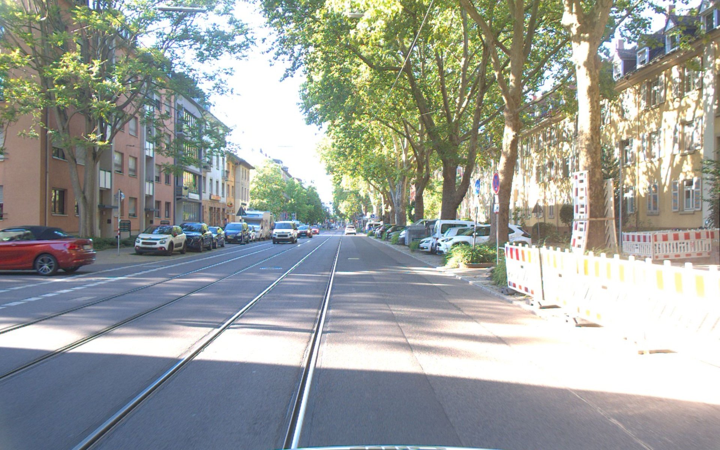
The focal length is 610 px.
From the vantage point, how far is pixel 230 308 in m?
11.2

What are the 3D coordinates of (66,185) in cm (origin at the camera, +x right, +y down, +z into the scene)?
(-1664, -193, 3371)

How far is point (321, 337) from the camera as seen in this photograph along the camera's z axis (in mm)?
8318

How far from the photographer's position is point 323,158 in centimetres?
7804

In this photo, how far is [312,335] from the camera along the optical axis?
8406 millimetres

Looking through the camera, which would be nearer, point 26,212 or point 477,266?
point 477,266

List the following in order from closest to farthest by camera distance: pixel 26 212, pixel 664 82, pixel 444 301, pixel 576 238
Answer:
pixel 444 301 → pixel 576 238 → pixel 26 212 → pixel 664 82

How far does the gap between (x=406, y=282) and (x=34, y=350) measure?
1037 centimetres

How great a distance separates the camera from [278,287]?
585 inches

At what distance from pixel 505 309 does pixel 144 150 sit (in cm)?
4015

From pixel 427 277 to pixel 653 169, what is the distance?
22593mm

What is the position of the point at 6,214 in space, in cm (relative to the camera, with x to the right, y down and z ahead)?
(-1830, -33, 3081)

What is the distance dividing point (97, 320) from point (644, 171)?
34.0m

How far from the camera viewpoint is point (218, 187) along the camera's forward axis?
249ft

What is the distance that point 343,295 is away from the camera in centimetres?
1327

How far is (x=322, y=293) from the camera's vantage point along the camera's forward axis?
535 inches

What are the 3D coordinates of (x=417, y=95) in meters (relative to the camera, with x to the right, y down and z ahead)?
(3.11, -7.20, 36.28)

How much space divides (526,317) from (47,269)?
1388 centimetres

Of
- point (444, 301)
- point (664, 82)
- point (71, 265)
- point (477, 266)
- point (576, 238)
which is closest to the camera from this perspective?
point (444, 301)

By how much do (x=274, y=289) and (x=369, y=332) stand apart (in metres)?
6.21

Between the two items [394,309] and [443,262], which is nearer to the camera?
[394,309]

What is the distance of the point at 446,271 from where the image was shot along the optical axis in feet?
69.9

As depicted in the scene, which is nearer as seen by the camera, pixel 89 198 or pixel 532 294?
pixel 532 294
